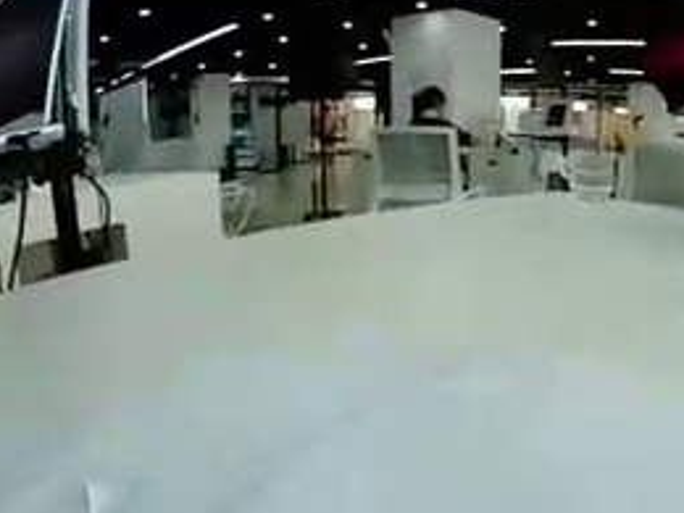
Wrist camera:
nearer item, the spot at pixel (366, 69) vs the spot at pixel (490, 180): the spot at pixel (490, 180)
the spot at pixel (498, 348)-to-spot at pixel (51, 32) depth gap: 269 mm
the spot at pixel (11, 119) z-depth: 582 mm
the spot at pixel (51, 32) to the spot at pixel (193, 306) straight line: 411 mm
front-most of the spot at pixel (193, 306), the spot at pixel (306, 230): the spot at pixel (193, 306)
